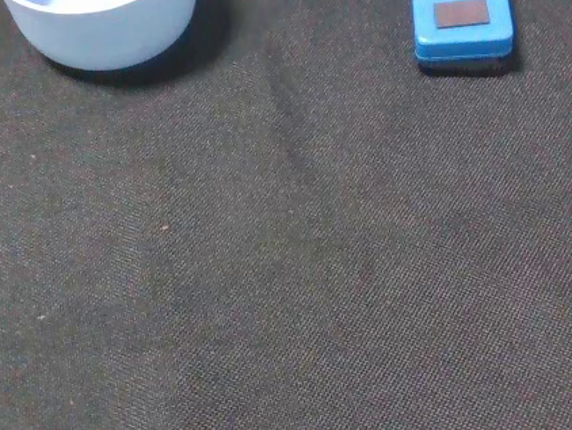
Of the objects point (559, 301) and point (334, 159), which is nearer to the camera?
point (559, 301)

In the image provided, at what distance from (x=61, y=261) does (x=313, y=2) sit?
0.224 m

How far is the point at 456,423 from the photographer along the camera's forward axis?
365 mm

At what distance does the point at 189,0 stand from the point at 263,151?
104mm

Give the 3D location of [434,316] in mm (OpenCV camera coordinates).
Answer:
(71, 49, 394)

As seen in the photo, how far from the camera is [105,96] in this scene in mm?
481

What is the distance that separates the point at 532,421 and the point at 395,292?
0.283ft

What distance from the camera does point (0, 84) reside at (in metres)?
0.490

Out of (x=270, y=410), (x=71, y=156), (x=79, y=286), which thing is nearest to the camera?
(x=270, y=410)

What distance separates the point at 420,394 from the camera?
1.224 ft

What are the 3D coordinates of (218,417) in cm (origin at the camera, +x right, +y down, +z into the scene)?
(-3.0, 9.1, 37.2)

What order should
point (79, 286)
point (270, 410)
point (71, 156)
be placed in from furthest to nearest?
point (71, 156) → point (79, 286) → point (270, 410)

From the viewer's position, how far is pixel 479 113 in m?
0.461

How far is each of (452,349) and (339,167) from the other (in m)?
0.118

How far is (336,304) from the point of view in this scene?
1.313ft

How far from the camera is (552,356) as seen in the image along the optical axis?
38.0 centimetres

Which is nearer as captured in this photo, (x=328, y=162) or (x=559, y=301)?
(x=559, y=301)

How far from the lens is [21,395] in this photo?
1.255 feet

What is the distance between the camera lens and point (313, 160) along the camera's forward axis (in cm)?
44.9

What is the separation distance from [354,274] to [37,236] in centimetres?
16.5

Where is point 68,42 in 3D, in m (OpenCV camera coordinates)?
(-0.119, -0.094, 0.458)

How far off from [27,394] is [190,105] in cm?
18.4

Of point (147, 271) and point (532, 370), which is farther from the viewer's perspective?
point (147, 271)
